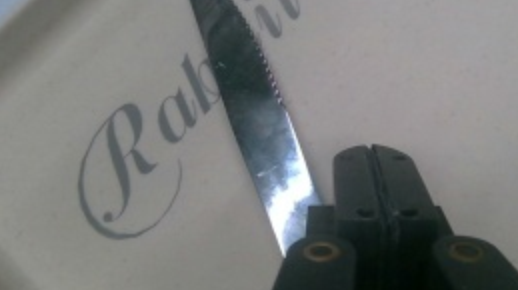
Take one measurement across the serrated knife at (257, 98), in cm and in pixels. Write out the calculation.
Physical size ~ 1.5 cm
Endpoints: (227, 111), (277, 91)
Size in the image = sqrt((277 - 227)**2 + (111 - 91)**2) = 54 px
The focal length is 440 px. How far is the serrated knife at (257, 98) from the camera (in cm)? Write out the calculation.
Distance = focal length * physical size / size in the image = 440 * 1.5 / 54 = 12.2 cm
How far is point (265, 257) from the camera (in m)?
0.113
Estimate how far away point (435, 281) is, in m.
0.068
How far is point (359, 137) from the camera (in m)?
0.118
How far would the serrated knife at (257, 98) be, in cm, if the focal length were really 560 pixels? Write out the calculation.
Distance = focal length * physical size / size in the image = 560 * 1.5 / 54 = 15.6 cm
